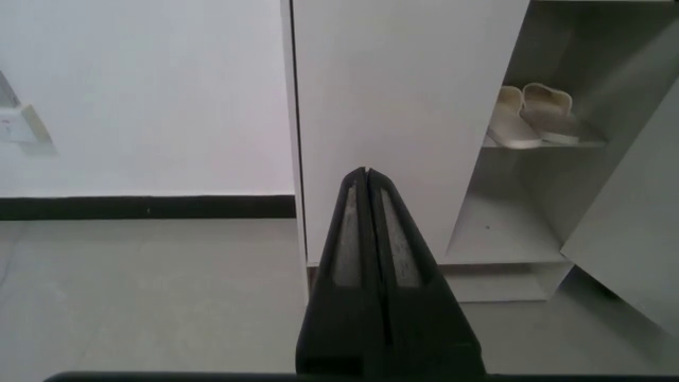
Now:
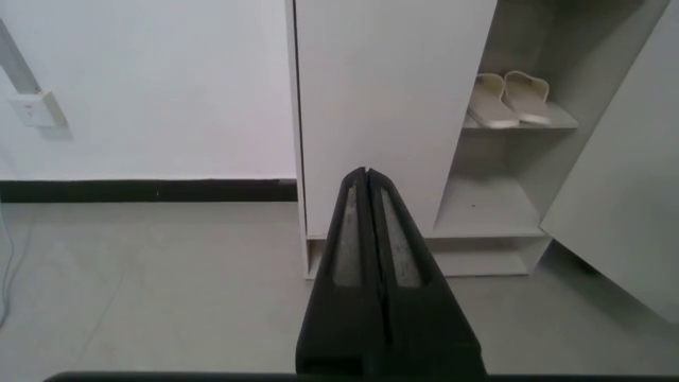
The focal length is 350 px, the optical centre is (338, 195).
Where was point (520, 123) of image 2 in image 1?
[542, 143]
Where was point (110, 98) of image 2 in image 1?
[96, 111]
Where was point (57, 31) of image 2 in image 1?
[36, 40]
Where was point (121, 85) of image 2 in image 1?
[107, 98]
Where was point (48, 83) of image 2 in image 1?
[27, 96]
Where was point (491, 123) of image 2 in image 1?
[511, 143]
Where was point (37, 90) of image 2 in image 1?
[16, 104]
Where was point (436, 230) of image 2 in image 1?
[449, 254]
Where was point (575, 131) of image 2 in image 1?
[603, 149]
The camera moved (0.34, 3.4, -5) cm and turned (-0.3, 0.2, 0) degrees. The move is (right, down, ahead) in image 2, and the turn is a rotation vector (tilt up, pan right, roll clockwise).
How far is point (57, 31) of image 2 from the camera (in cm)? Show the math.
Same point in image 1: (36, 40)
Lens distortion: small
Corrected for the turn = (36, 40) rotated by (0.3, -0.2, 0) degrees = (33, 37)
Disparity in x = 33 - 57 = -24 px
Pixels from centre = 33 - 338 = -305 px
Depth = (focal length × move right - pixels from centre × move ahead) / disparity = (350 × 0.34 - (-305) × (-5)) / (-24) = (119 - 1525) / (-24) = -1406 / (-24) = 58.6 cm
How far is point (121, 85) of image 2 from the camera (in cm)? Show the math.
Same point in image 1: (107, 98)
Lens distortion: small
Corrected for the turn = (107, 98) rotated by (0.3, -0.2, 0) degrees = (105, 96)
Disparity in x = 105 - 121 = -16 px
Pixels from centre = 105 - 338 = -233 px
Depth = (focal length × move right - pixels from centre × move ahead) / disparity = (350 × 0.34 - (-233) × (-5)) / (-16) = (119 - 1165) / (-16) = -1046 / (-16) = 65.4 cm
